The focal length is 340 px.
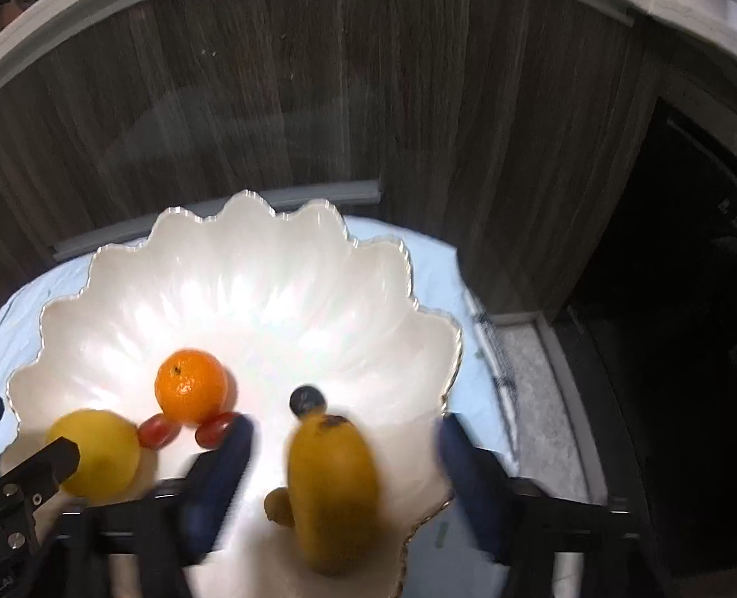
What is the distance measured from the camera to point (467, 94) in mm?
363

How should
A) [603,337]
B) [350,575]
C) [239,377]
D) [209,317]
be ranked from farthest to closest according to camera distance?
[603,337] → [209,317] → [239,377] → [350,575]

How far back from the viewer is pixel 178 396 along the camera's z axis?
0.540 ft

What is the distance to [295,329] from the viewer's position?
0.23 metres

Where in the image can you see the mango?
[333,493]

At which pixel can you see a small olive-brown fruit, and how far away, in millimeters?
(279, 505), 141 millimeters

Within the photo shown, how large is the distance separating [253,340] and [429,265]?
0.461 ft

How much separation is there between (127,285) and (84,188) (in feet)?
1.03

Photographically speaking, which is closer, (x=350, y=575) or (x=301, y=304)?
(x=350, y=575)

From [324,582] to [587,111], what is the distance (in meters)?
0.58

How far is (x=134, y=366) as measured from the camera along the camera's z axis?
209 millimetres

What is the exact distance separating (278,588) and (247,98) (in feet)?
1.46

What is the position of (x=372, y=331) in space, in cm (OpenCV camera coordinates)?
(0.2, 1.9, 19.7)

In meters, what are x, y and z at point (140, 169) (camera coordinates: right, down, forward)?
(-0.302, -0.185, 0.369)

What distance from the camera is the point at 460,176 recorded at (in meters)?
0.46

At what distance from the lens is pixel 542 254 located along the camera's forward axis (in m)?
0.60

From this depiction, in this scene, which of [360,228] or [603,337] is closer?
[360,228]

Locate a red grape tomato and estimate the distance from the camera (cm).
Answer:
(156, 431), 16.7 cm

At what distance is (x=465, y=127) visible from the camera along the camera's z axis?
15.71 inches

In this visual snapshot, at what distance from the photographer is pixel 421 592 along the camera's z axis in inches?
4.99
